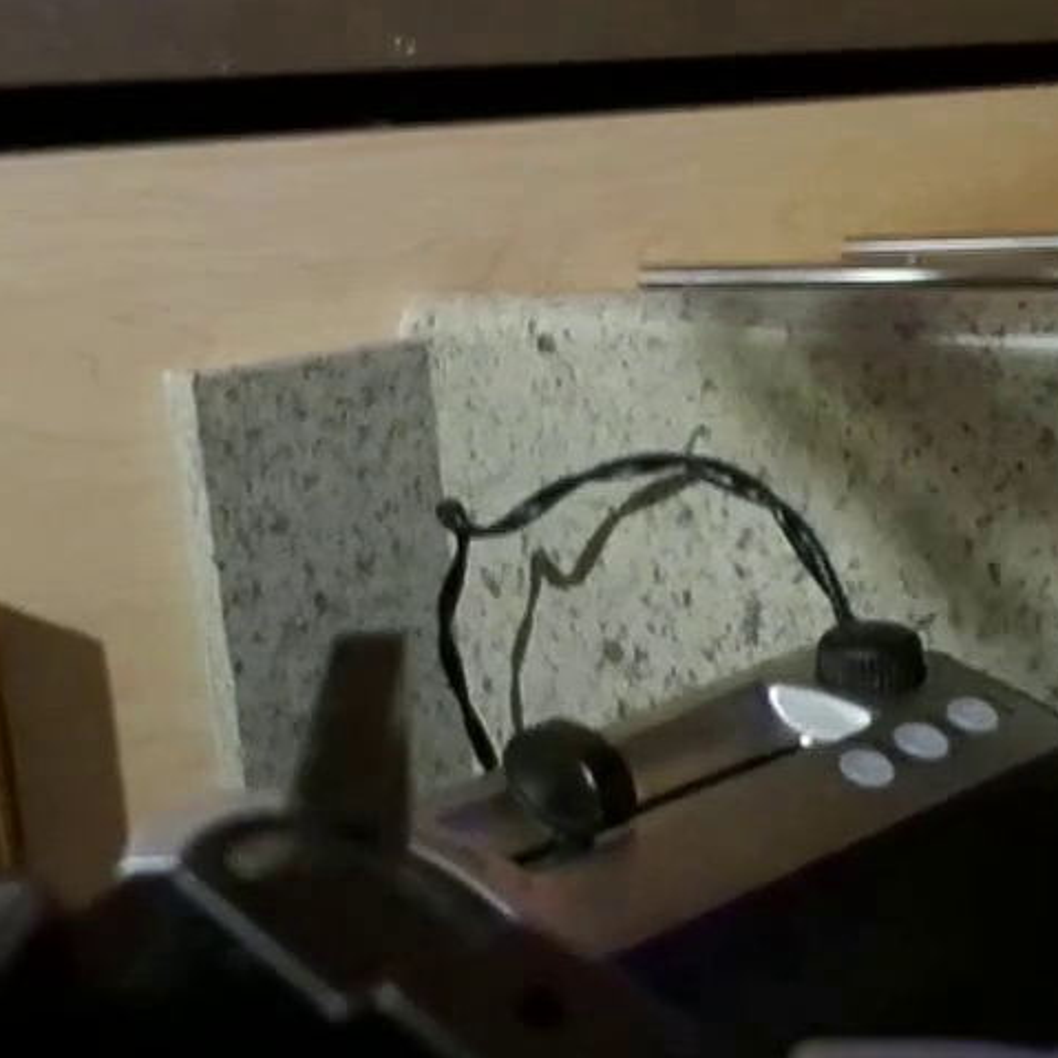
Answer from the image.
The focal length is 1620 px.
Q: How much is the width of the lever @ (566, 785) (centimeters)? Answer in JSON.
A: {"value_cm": 2.9}
